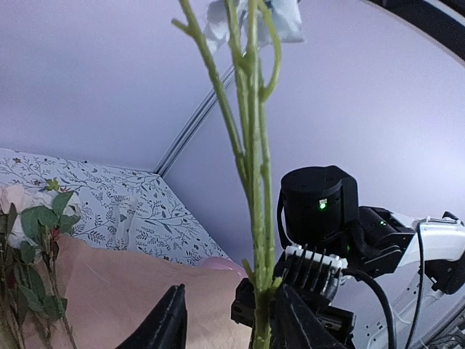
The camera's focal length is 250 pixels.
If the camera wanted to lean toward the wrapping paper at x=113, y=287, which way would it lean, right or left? left
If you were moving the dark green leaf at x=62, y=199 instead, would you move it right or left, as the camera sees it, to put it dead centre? right
